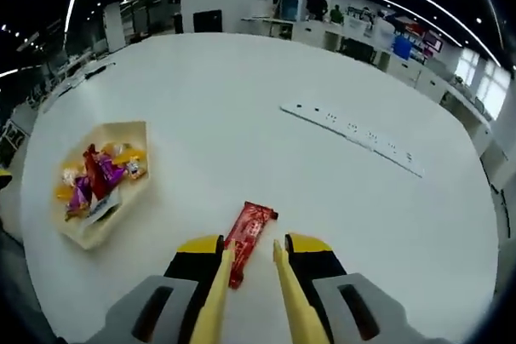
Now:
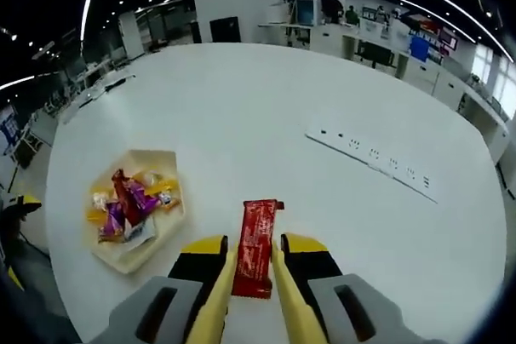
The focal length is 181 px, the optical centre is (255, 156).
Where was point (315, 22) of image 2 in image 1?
[298, 18]
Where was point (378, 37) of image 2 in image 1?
[361, 34]
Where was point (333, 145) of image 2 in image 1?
[309, 117]
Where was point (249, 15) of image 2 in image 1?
[233, 9]
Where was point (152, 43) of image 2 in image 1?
[135, 36]
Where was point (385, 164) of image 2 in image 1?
[364, 137]
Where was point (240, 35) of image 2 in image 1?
[222, 28]
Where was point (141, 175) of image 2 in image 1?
[111, 146]
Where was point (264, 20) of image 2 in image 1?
[248, 13]
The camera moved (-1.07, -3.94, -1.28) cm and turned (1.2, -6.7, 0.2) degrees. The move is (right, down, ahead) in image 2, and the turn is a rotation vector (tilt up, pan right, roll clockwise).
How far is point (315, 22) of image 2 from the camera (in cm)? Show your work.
Same point in image 1: (298, 18)
Lens distortion: too large to triangulate
Estimated depth ≈ 153.2 cm
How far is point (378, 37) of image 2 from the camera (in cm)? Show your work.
Same point in image 1: (361, 34)
Lens distortion: too large to triangulate
Estimated depth ≈ 131.0 cm
